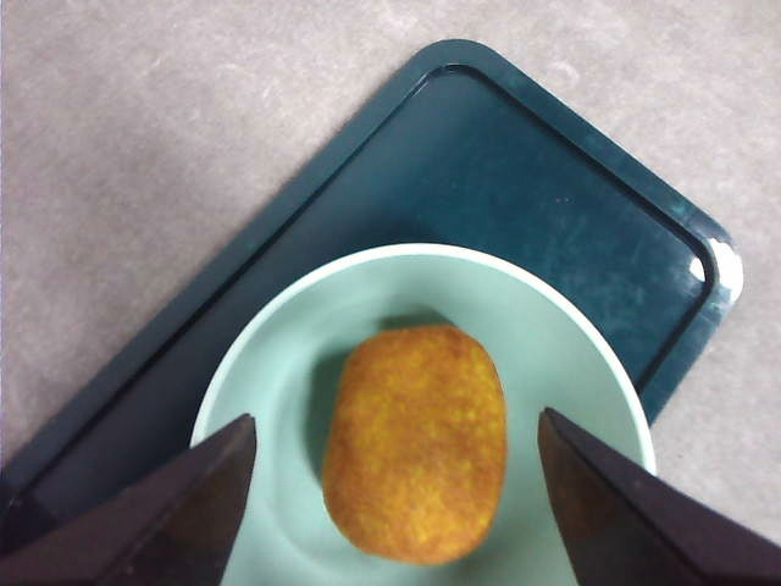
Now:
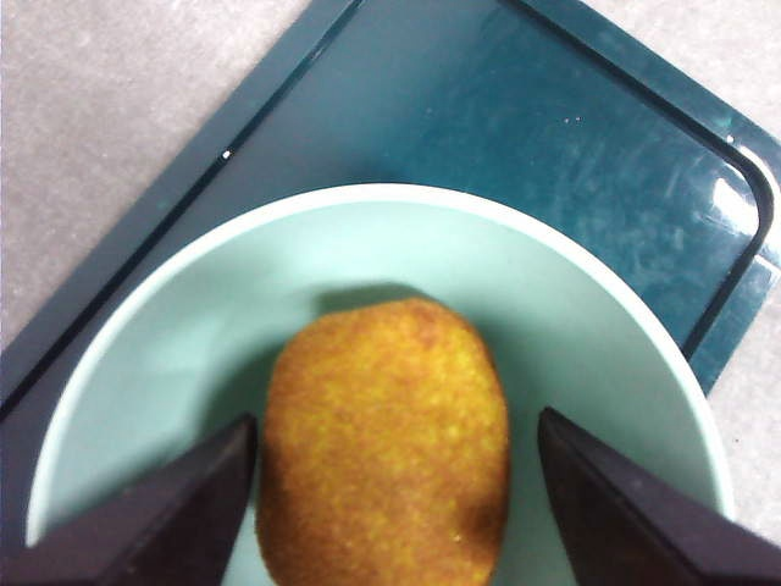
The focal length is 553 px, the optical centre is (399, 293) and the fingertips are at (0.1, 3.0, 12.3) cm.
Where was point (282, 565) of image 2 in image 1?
[345, 501]
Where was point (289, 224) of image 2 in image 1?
[364, 268]
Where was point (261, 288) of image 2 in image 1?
[338, 311]
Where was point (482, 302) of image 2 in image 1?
[491, 328]
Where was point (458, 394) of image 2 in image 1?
[475, 390]
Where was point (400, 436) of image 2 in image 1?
[436, 414]
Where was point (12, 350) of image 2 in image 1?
[131, 347]
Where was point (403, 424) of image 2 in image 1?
[438, 406]
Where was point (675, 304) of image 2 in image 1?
[635, 346]
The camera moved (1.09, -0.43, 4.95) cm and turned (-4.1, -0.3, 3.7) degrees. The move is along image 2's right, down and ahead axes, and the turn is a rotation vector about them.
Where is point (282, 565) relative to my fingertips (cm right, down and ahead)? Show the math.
Match in image 1: (345, 501)
Lens distortion: small
With the camera's turn undone = (345, 501) rotated by (4.1, 0.3, -3.7) degrees = (361, 460)
Shift in y = 460 - 565 = -105 px
Pixels from centre = 460 - 293 = 167 px
Depth = (focal length * move down - pixels from centre * move ahead) / shift = (553 * (-0.43) - 167 * 4.95) / (-105) = (-237.79 - 826.65) / (-105) = -1064.44 / (-105) = 10.1 cm
Right of the camera = (x - centre x) * depth / focal length = (282 - 399) * 10.1 / 553 = -2.1 cm
Down from the camera = (y - centre y) * depth / focal length = (565 - 293) * 10.1 / 553 = 5.0 cm
From the fingertips = (right, down, depth) - fingertips = (-2.1, 5.0, 10.1) - (0.1, 3.0, 12.3) = (-2.2, 2.0, -2.2) cm
Between the fingers? maybe
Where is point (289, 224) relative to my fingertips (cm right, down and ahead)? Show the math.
Match in image 1: (364, 268)
Lens distortion: small
With the camera's turn undone = (364, 268) rotated by (4.1, 0.3, -3.7) degrees = (364, 230)
Shift in x = 364 - 289 = 75 px
Pixels from centre = 364 - 399 = -35 px
Depth = (focal length * move right - pixels from centre * move ahead) / shift = (553 * 1.09 - (-35) * 4.95) / 75 = (602.77 - (-173.25)) / 75 = 776.02 / 75 = 10.3 cm
Right of the camera = (x - centre x) * depth / focal length = (289 - 399) * 10.3 / 553 = -2.0 cm
Down from the camera = (y - centre y) * depth / focal length = (224 - 293) * 10.3 / 553 = -1.3 cm
From the fingertips = (right, down, depth) - fingertips = (-2.0, -1.3, 10.3) - (0.1, 3.0, 12.3) = (-2.1, -4.3, -2.0) cm
Between the fingers? no
